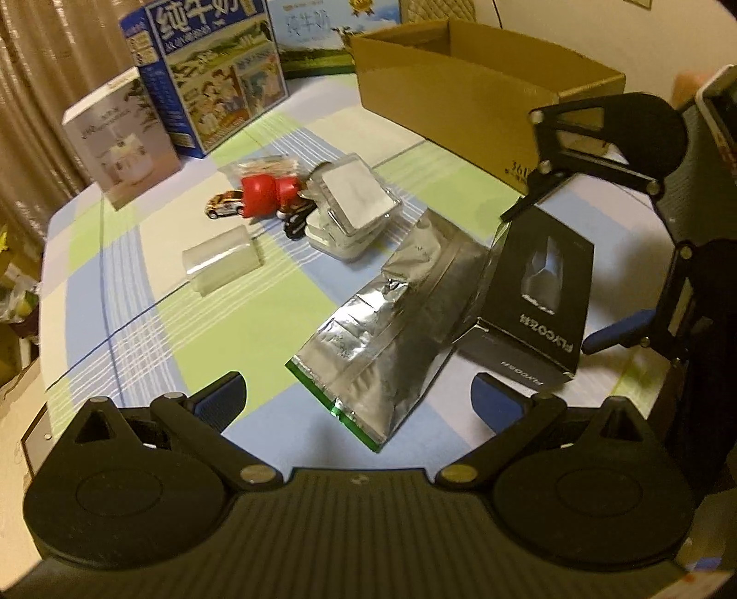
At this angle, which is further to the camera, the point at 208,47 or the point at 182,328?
the point at 208,47

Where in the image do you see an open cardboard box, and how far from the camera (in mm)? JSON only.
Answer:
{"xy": [460, 88], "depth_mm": 315}

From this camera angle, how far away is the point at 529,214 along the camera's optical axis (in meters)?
0.237

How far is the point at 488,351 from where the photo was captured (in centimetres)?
20.7

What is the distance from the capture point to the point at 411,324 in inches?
8.70

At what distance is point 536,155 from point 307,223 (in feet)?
0.775

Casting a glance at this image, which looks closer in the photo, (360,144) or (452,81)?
(452,81)

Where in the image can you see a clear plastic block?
[220, 262]

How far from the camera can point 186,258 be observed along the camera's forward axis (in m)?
0.311

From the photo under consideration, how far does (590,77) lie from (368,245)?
15.74 inches

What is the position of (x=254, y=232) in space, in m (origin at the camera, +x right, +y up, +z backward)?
(-0.116, 0.066, -0.363)

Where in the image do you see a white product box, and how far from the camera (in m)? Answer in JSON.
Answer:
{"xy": [119, 137], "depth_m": 0.374}

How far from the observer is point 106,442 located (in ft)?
0.189

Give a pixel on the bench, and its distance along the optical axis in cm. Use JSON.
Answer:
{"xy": [137, 285], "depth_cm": 34.2}

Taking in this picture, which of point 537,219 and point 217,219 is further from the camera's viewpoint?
point 217,219

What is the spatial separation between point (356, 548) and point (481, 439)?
193 millimetres

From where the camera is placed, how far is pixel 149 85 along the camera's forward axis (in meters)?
0.392

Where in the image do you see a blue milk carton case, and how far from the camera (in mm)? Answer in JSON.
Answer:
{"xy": [207, 74], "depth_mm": 411}

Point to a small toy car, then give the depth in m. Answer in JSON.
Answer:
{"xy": [225, 207], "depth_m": 0.376}

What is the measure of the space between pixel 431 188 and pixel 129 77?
1.489 ft

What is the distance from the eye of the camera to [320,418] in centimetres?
23.3

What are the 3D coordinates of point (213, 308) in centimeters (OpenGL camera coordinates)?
(-14.0, -1.6, -30.9)

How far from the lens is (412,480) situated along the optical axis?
59 mm
